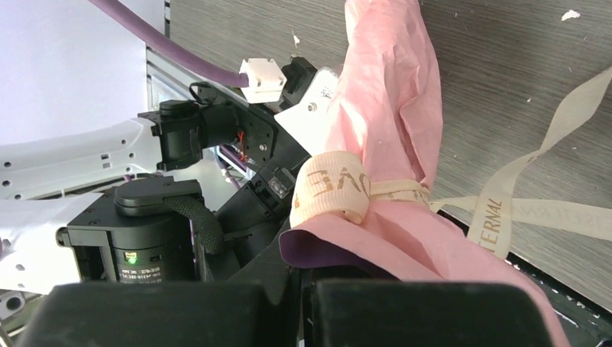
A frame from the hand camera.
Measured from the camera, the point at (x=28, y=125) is 63.2 cm away.
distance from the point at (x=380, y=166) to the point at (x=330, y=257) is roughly 4.8 cm
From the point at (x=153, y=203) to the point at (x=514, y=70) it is 28.8 cm.
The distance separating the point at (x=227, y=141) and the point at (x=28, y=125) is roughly 39.1 cm.
